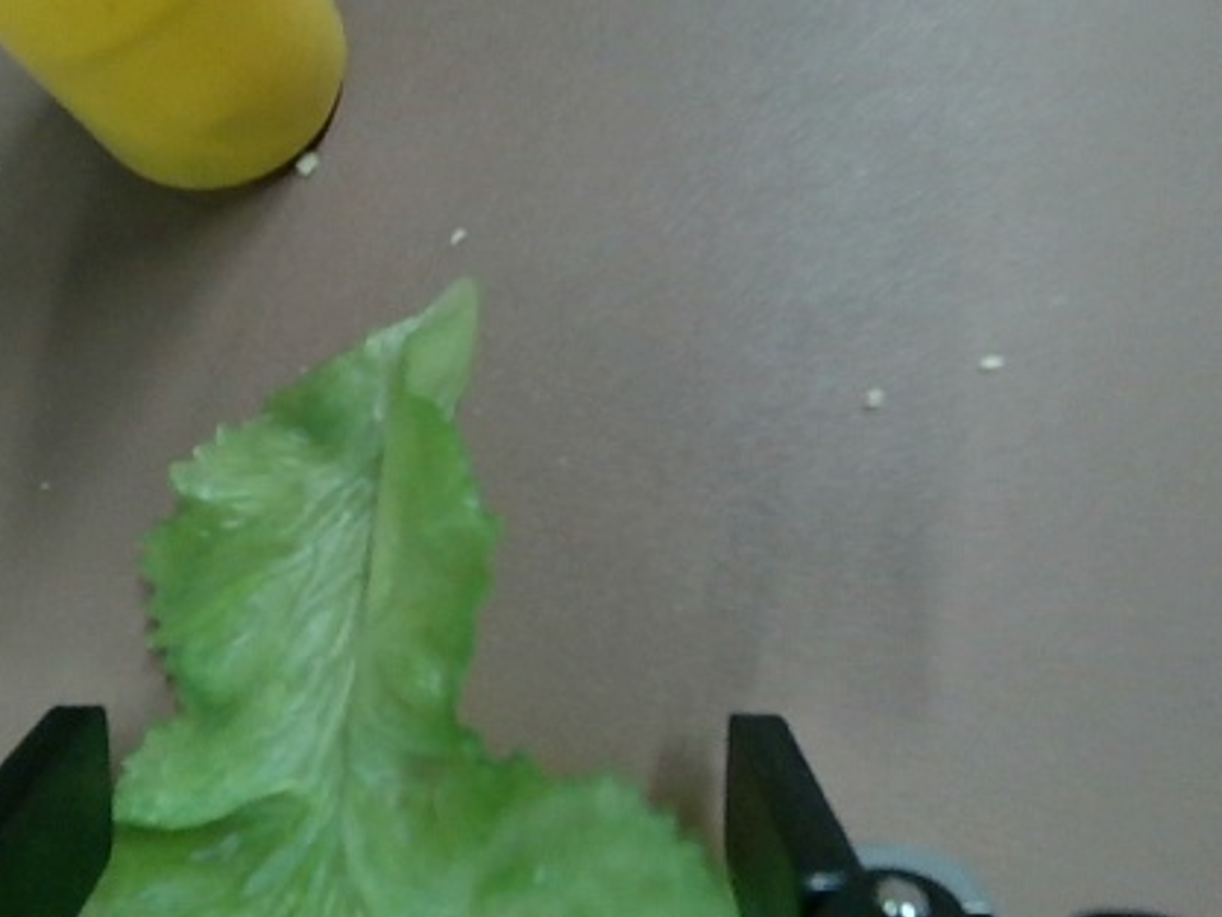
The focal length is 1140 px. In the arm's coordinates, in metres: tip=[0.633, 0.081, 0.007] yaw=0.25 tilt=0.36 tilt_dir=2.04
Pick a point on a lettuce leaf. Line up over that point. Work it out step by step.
Lettuce leaf: pixel (329, 862)
Spot straight below the gripper: (425, 745)
Gap right in the picture ≈ -0.009 m
Gap up in the picture ≈ -0.012 m
Picture right, in the arm's axes = (cos(yaw), sin(yaw)) = (cos(0.25), sin(0.25)) = (0.969, 0.247)
Picture up, in the arm's axes = (-sin(yaw), cos(yaw)) = (-0.247, 0.969)
Move = gap right × picture right + gap up × picture up = -0.009 × (0.969, 0.247) + (-0.012) × (-0.247, 0.969) = (-0.006, -0.014) m
Target = tip + move = (0.633, 0.081) + (-0.006, -0.014) = (0.627, 0.067) m
Distance to move = √((-0.006)² + (-0.014)²) = 0.015 m
Lined up to begin with (within 0.02 m)? 0.015 < 0.02, so yes
